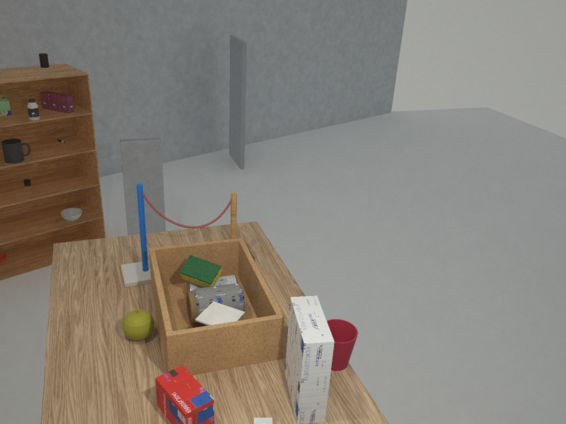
(1) is the box at pixel (308, 359) closer than 0.5m to the camera
Solution: No.
(2) Estimate the real-world distance between the sponge at pixel (200, 271) and the box at pixel (308, 359).
Solution: Somewhere around 0.47m.
(3) How much distance lies between the spot at (261, 306) and the tile at pixel (218, 314), point to point?
Solution: It's about 0.12m.
(4) the depth at the tile at pixel (218, 314)?
Solution: Roughly 1.25m.
(5) Depth of the sponge at pixel (200, 271) from the viewer?
Solution: 1.37m from the camera.
(6) Does the jar at pixel (214, 295) sit beyond the 3m mark from the camera?
Solution: No.
(7) how far apart the jar at pixel (214, 295) and the spot at (139, 323)
Solution: Roughly 0.19m in a straight line.
